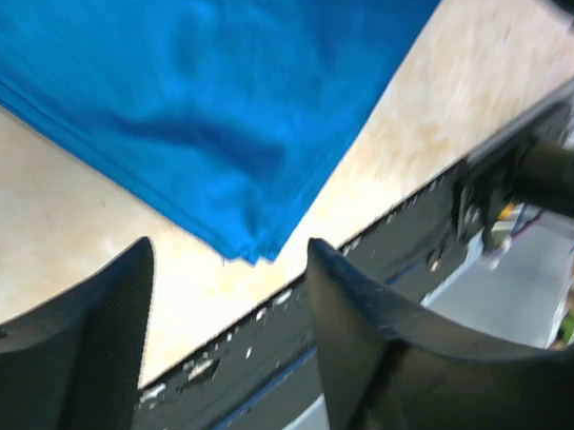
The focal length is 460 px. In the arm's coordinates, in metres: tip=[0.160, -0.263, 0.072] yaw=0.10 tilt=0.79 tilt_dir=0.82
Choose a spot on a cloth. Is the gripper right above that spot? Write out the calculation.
Cloth: at (194, 56)
Going straight down, the gripper lands at: (142, 193)
Offset right in the image ≈ 0.026 m
Offset up in the image ≈ 0.055 m
Image right, in the arm's axes = (cos(yaw), sin(yaw)) = (cos(0.10), sin(0.10)) = (0.995, 0.100)
Image up, in the arm's axes = (-sin(yaw), cos(yaw)) = (-0.100, 0.995)
Move = offset right × image right + offset up × image up = 0.026 × (0.995, 0.100) + 0.055 × (-0.100, 0.995) = (0.020, 0.057) m
Goal = tip + move = (0.160, -0.263) + (0.020, 0.057) = (0.180, -0.206) m
Length of the move = √(0.020² + 0.057²) = 0.060 m
Lined up (within 0.02 m)? 0.060 ≥ 0.02, so no
